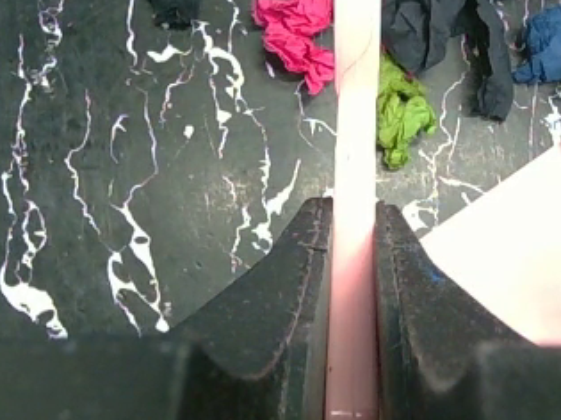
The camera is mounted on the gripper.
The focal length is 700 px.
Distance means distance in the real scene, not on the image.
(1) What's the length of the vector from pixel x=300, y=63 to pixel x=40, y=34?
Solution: 14.8 cm
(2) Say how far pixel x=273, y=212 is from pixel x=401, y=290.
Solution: 30.8 cm
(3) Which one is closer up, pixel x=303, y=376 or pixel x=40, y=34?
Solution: pixel x=303, y=376
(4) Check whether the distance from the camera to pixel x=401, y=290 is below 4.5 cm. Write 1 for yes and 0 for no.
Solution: 0
